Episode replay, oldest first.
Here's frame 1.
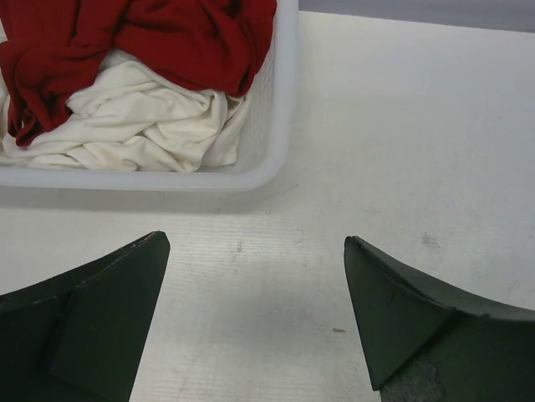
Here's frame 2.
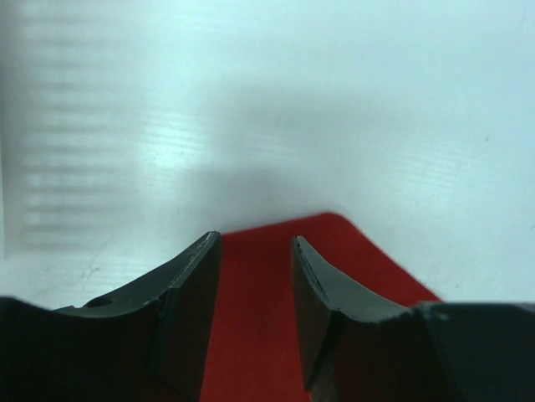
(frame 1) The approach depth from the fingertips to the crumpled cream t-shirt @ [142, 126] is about 0.142 meters.
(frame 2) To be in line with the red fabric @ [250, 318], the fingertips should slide 0.004 meters left.
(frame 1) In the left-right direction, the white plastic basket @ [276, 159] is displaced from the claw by 0.011 meters right.
